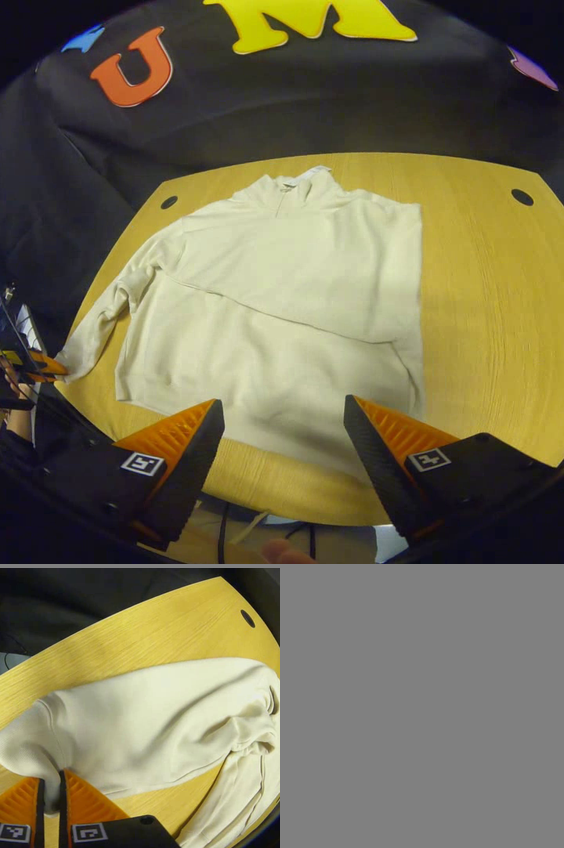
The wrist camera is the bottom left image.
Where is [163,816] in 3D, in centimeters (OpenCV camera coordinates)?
(4.6, 14.8, 20.3)

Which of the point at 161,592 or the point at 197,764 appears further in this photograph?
the point at 161,592

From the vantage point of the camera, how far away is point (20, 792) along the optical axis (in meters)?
0.09

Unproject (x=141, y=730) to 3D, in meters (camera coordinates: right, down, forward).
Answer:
(0.002, 0.024, 0.181)

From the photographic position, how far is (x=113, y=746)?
0.548ft

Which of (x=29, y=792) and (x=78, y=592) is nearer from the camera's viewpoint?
(x=29, y=792)

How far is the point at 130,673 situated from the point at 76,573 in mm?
569

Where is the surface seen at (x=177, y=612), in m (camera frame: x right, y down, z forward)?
(0.071, -0.151, 0.247)

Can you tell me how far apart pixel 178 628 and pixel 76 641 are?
14.5cm

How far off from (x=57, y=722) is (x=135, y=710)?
7.4 centimetres

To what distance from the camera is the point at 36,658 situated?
0.508 ft

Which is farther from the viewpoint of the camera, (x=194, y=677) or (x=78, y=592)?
(x=78, y=592)

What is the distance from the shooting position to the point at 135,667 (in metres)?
0.20

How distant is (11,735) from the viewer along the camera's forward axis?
11.4 centimetres

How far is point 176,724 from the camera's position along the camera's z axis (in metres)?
0.19

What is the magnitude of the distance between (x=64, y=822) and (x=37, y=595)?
2.503 feet

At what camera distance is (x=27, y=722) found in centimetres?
12.5

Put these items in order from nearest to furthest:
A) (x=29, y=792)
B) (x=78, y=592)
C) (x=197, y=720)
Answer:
1. (x=29, y=792)
2. (x=197, y=720)
3. (x=78, y=592)

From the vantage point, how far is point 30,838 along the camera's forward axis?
0.163 ft

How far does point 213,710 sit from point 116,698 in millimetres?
118

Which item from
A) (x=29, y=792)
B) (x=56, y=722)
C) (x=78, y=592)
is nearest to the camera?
(x=29, y=792)

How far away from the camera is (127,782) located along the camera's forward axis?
16.9cm

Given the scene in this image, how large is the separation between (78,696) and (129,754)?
0.08 m
